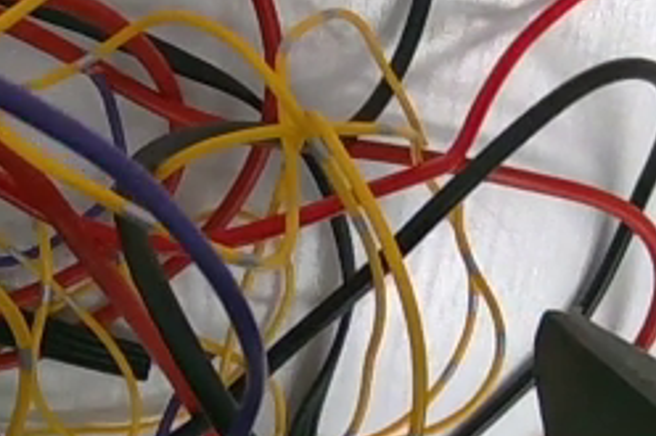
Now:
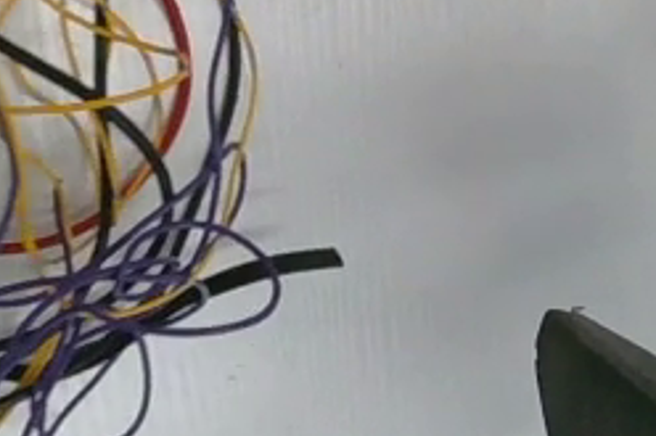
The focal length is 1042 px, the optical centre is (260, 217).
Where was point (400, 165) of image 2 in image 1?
out of view
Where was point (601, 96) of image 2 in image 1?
out of view
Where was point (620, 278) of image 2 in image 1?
out of view
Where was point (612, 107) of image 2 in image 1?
out of view
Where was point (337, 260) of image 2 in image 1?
out of view
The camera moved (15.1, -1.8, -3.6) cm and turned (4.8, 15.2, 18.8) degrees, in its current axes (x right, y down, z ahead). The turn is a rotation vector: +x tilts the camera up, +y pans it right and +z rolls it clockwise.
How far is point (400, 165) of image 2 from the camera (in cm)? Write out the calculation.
In image 1: out of view, so can't triangulate
Depth by eye ≈ 33.6 cm
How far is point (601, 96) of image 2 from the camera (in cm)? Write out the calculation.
In image 1: out of view, so can't triangulate
Depth by eye ≈ 37.3 cm
